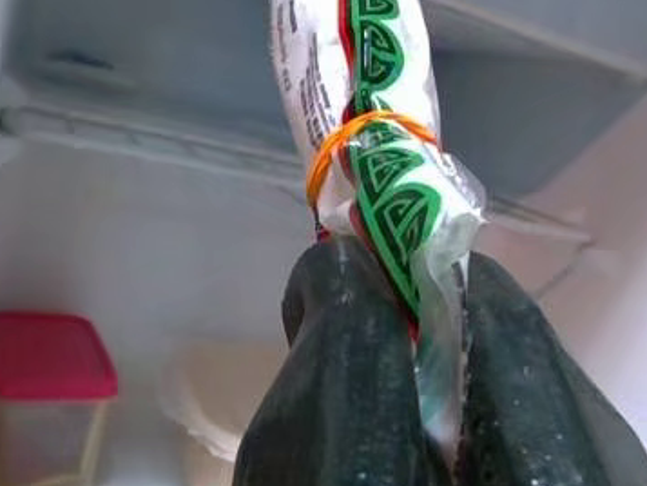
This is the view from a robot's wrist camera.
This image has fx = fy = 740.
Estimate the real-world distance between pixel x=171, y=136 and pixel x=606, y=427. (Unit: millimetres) 313
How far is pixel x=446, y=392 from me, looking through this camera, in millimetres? 69
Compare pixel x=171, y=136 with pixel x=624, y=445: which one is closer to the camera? pixel x=624, y=445
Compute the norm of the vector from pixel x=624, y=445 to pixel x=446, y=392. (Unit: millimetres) 16
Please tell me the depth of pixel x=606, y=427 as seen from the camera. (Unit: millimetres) 62
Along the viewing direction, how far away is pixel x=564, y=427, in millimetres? 61
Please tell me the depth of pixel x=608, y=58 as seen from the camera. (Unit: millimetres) 402
